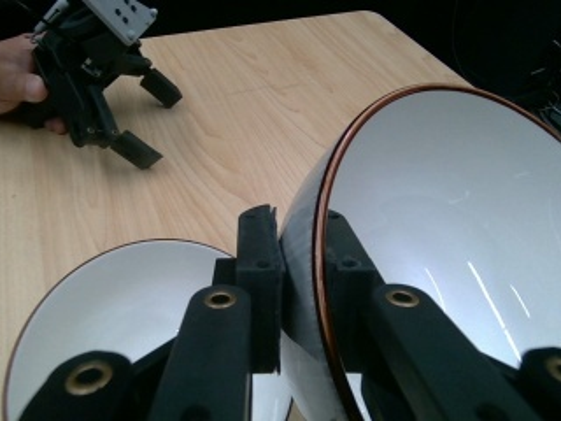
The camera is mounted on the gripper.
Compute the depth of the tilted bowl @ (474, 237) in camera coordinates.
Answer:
16.8 centimeters
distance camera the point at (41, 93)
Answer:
29.8 centimeters
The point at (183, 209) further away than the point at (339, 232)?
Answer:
Yes
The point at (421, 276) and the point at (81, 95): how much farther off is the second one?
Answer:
11.8 centimeters
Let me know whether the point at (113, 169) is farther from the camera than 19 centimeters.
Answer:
Yes
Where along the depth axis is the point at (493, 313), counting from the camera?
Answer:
16.2 centimeters
